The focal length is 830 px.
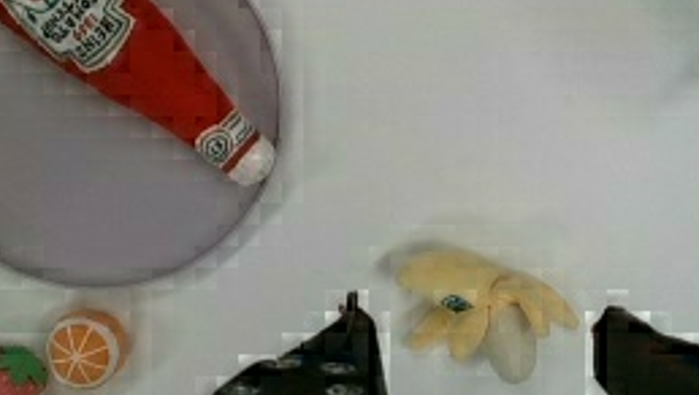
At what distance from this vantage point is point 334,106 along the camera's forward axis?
586 millimetres

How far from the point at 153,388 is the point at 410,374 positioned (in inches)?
7.06

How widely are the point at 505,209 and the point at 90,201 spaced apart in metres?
0.288

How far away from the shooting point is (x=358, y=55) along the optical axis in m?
0.590

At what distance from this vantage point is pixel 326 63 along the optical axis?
58.6cm

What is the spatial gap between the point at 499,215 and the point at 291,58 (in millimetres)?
184

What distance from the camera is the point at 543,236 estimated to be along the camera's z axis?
590 mm

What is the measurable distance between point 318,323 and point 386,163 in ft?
0.399

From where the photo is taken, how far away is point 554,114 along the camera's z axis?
23.36 inches

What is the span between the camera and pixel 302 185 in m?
0.584

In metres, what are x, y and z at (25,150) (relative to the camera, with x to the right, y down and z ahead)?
(-0.221, -0.033, 0.566)

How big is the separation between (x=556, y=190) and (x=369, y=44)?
16.7 cm

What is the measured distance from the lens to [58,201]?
569 millimetres

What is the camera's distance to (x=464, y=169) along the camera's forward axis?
589 mm

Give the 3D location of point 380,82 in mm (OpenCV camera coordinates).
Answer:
(21, -81, 588)

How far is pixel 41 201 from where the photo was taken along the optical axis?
1.865 ft

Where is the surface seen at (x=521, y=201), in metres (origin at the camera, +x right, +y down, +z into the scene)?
(0.120, 0.003, 0.591)

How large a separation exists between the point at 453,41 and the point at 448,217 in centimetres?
12.4
